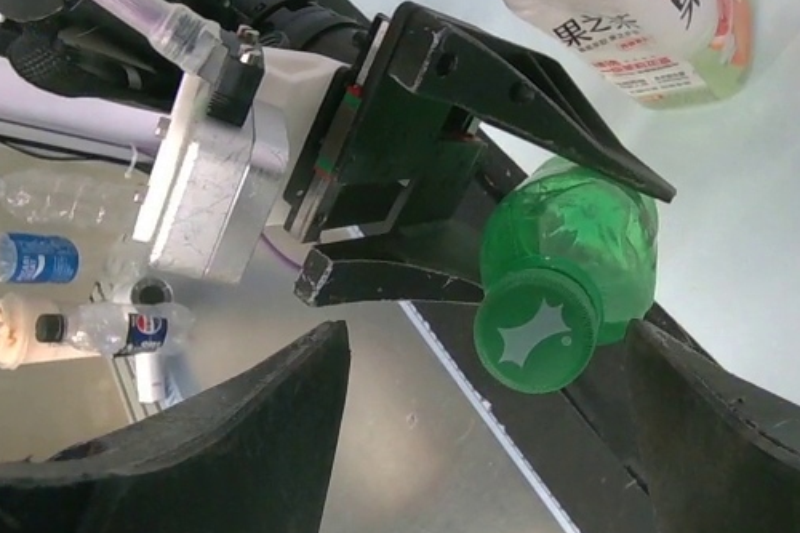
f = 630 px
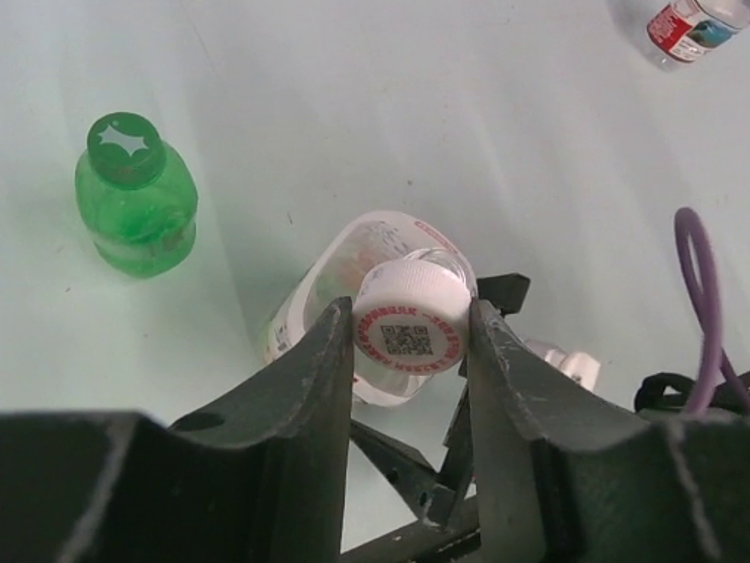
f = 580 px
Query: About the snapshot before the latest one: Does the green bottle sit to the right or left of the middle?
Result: right
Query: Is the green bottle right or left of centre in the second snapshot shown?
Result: left
